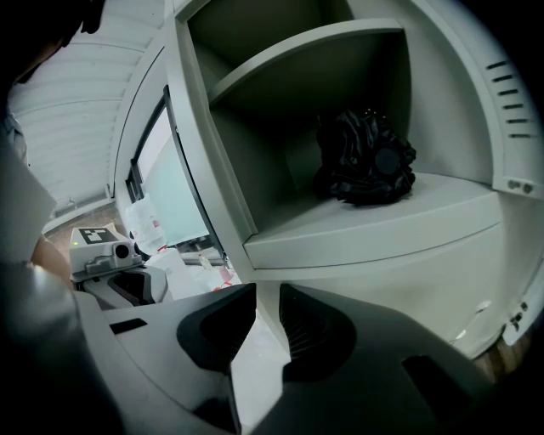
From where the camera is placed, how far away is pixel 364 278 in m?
0.092

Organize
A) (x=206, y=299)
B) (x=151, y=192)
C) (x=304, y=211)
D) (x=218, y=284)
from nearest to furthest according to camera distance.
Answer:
1. (x=206, y=299)
2. (x=304, y=211)
3. (x=218, y=284)
4. (x=151, y=192)

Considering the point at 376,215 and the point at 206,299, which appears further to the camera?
the point at 376,215

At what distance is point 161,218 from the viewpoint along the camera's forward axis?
1796 mm

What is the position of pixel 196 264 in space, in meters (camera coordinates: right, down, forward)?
(-1.075, 0.694, 1.697)

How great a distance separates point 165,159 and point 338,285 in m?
1.930

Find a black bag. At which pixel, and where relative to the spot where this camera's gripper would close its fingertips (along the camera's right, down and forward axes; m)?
(365, 161), offset (0.078, -0.095, -0.028)

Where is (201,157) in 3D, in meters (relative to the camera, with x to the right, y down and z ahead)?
(-0.062, -0.055, 0.103)

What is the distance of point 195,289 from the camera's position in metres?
0.966

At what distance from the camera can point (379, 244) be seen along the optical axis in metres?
0.084

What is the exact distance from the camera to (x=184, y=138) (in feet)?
0.336

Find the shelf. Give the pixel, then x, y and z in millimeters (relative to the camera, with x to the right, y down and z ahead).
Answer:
[374,228], at (81, 9, 83)

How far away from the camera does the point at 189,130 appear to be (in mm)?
98

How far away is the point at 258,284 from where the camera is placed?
12.7 centimetres

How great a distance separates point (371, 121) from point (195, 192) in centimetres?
128.9

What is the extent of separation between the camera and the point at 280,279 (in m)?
0.117

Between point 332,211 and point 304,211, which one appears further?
point 304,211

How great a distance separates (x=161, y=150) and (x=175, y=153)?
38.4 cm

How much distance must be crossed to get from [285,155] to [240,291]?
1.554 ft
